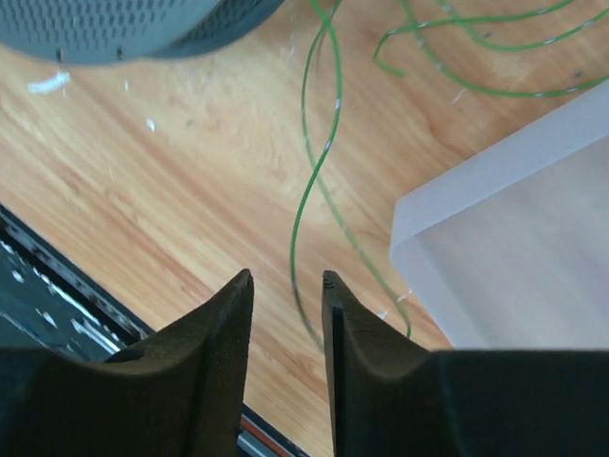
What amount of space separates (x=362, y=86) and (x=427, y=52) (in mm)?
35

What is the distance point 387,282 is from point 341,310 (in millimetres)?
162

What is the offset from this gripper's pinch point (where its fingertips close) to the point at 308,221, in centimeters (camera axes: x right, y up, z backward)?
(0.8, 2.3, -10.3)

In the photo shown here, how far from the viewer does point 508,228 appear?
22.5 centimetres

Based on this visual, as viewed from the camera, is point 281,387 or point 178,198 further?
point 281,387

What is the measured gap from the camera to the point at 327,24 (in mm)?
204

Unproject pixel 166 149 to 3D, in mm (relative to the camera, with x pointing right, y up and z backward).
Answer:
(-86, 49, -254)

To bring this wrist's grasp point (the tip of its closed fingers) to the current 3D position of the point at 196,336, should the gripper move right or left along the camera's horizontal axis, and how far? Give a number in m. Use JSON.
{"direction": "left", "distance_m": 0.017}

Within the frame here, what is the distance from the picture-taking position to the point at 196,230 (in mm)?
274

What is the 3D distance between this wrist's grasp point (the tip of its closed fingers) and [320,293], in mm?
127

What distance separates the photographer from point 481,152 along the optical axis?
21.2 centimetres

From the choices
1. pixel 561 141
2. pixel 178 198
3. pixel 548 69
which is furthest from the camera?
pixel 178 198

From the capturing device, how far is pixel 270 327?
0.965 feet

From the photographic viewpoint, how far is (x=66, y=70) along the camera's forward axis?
24.8 centimetres

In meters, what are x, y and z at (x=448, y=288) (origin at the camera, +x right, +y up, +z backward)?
(0.088, -0.037, -0.249)

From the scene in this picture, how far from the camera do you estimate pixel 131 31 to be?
0.161 metres

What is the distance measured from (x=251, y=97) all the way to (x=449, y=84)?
105mm

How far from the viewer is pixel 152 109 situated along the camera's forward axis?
245 millimetres

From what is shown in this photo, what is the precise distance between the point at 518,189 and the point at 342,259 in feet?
0.351

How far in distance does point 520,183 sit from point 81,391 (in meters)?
0.225

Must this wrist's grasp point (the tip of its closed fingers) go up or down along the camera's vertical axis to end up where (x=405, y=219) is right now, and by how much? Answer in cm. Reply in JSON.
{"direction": "up", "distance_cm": 2.3}

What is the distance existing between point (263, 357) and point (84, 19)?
9.38 inches

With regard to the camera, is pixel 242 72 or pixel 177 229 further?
pixel 177 229

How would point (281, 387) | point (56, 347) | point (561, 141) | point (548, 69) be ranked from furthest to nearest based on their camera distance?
point (56, 347), point (281, 387), point (548, 69), point (561, 141)

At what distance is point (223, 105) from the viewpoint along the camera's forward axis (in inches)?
9.22

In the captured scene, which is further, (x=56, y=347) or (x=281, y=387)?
(x=56, y=347)

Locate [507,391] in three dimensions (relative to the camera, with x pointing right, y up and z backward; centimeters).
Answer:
(1.6, -1.3, -3.2)
